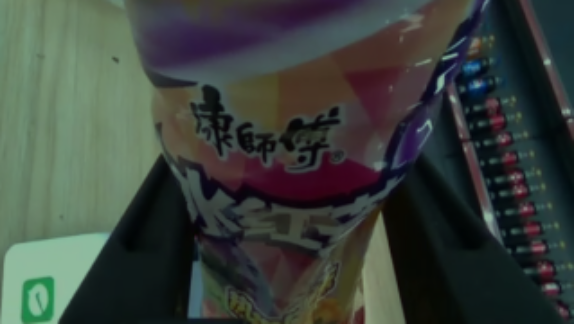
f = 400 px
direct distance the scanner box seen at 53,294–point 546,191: 8 ft
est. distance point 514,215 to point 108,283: 8 ft
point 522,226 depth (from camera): 7 ft
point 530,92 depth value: 7 ft
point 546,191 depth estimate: 7 ft
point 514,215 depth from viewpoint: 7 ft
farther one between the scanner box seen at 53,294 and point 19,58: point 19,58
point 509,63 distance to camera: 8 ft
